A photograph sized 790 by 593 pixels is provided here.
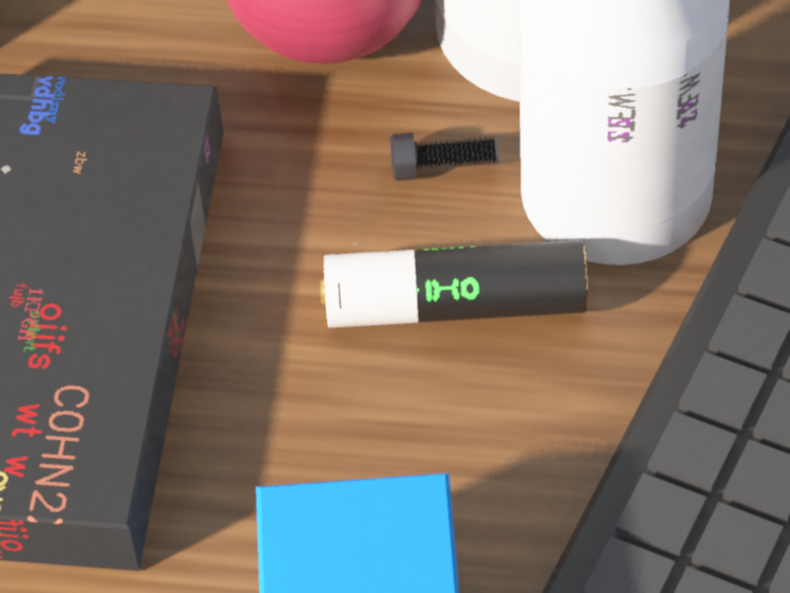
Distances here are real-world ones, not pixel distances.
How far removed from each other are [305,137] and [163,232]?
6.1 centimetres

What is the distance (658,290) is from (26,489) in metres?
0.168

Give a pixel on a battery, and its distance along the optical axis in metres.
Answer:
(454, 284), 0.668 metres

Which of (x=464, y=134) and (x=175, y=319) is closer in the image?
(x=175, y=319)

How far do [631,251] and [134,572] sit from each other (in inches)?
5.93

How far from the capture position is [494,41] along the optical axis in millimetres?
708

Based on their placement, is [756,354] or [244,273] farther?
[244,273]

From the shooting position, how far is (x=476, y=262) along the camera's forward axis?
66.9 centimetres

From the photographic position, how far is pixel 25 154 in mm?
693

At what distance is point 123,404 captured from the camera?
646 mm

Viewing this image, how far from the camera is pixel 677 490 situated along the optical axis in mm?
629

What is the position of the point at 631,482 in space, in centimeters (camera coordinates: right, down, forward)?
(5.6, 4.4, 63.5)

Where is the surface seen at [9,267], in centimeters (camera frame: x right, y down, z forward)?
(-9.6, -0.7, 67.1)

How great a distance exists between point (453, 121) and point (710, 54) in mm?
101

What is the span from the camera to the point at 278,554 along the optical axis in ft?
1.946

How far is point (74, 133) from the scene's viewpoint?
2.284ft

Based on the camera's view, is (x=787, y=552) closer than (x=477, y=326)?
Yes

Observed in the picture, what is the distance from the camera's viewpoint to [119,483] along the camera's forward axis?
2.075ft
